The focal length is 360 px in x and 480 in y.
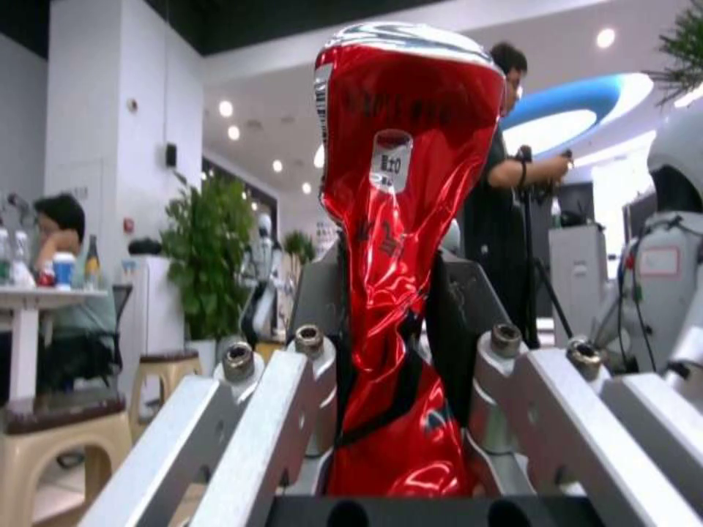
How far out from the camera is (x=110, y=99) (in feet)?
10.911

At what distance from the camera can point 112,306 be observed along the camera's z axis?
221.4 cm

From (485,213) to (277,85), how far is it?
3422mm

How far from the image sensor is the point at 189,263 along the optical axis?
339.0 cm

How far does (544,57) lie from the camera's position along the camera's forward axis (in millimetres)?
3683

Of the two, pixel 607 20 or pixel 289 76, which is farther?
pixel 289 76

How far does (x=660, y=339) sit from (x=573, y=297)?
1384 millimetres

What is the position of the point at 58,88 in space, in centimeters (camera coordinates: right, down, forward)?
(-290.5, -130.3, 349.7)

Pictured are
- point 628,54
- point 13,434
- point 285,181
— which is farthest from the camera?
point 285,181

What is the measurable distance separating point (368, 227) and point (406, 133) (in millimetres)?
24

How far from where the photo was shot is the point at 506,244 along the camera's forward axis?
1642 millimetres

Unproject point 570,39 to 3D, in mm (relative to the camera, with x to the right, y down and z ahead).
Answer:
(2144, -1655, 3472)

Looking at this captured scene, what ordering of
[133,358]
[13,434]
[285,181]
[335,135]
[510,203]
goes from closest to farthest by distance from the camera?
[335,135], [13,434], [510,203], [133,358], [285,181]

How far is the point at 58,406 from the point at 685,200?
5.739ft

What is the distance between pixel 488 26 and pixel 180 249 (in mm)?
3317

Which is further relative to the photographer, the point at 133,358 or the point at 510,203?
the point at 133,358

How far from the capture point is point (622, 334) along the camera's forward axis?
102.0 centimetres

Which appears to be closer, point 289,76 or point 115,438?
point 115,438

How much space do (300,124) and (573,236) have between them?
383.5 cm

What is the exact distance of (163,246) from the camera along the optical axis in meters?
3.298

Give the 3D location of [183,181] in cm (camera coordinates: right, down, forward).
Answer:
(-184.2, -67.7, 387.8)

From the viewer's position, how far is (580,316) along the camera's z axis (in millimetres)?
2129

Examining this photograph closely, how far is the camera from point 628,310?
98.8cm
